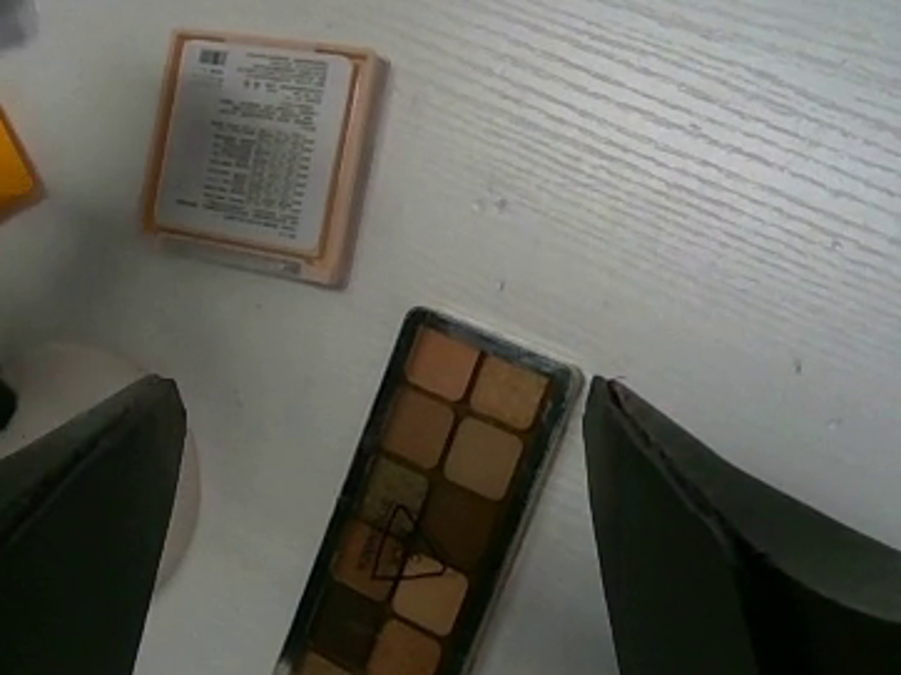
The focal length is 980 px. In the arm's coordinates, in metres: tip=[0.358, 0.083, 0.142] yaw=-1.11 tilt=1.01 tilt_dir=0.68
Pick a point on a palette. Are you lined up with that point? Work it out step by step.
Palette: at (469, 409)
Spot straight below the gripper: (552, 393)
Offset right in the picture ≈ -0.025 m
Offset up in the picture ≈ -0.005 m
Picture right, in the arm's axes = (cos(yaw), sin(yaw)) = (cos(-1.11), sin(-1.11)) = (0.445, -0.896)
Picture up, in the arm's axes = (-sin(yaw), cos(yaw)) = (0.896, 0.445)
Move = offset right · picture right + offset up · picture up = -0.025 · (0.445, -0.896) + (-0.005) · (0.896, 0.445) = (-0.016, 0.020) m
New position = tip + move = (0.358, 0.083) + (-0.016, 0.020) = (0.342, 0.103) m
Length of the move = √((-0.016)² + 0.020²) = 0.026 m
Lined up (within 0.02 m)? 0.026 ≥ 0.02, so no
